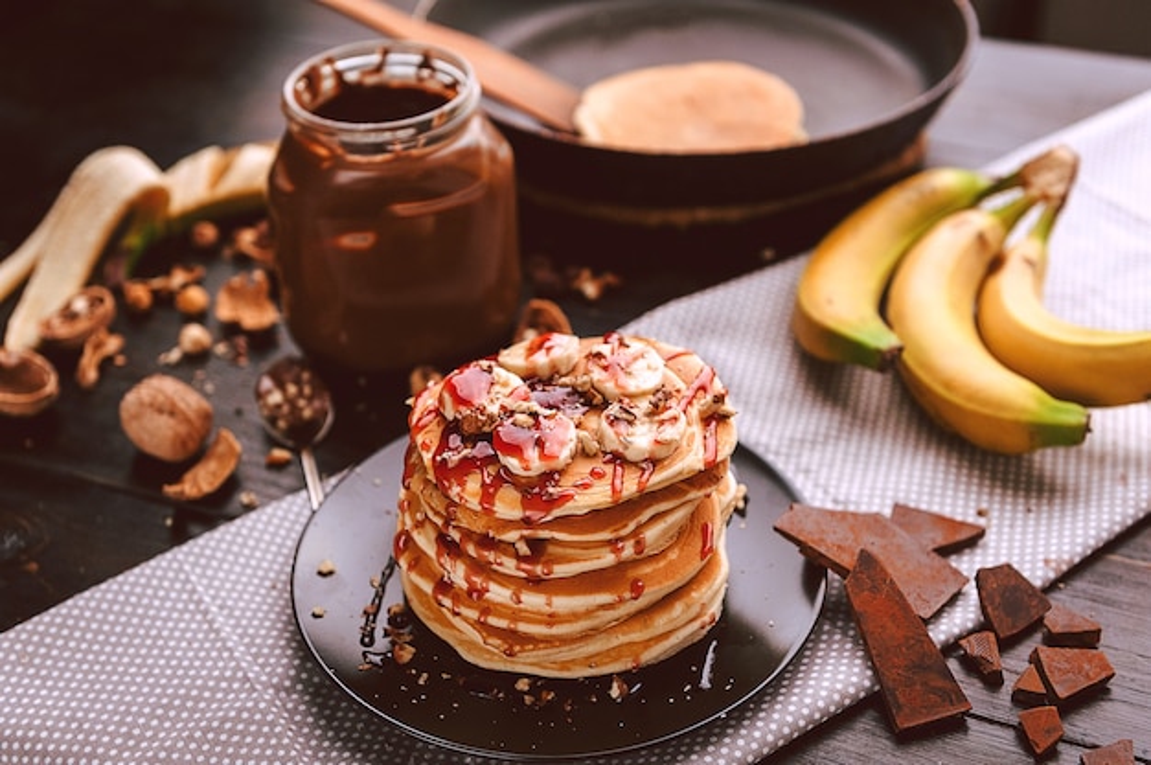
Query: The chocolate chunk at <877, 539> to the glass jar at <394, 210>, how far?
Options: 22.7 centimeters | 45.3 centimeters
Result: 22.7 centimeters
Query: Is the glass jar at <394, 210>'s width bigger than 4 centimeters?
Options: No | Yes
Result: Yes
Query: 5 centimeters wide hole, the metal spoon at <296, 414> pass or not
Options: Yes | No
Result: Yes
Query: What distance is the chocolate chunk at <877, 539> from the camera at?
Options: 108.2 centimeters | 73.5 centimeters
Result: 73.5 centimeters
